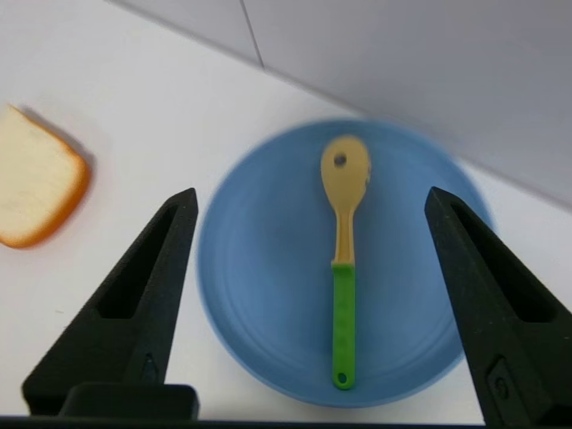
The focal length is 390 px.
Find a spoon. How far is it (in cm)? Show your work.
Position in the image: (346, 164)
Edges: (345, 135), (345, 389)
Apparent size = 389 - 135 = 254 px
True size ≈ 18.7 cm
Depth = focal length × true size / apparent size = 390 × 18.7 / 254 = 28.7 cm
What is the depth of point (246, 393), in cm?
27.1
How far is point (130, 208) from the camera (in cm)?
34.7
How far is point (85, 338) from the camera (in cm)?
7.0
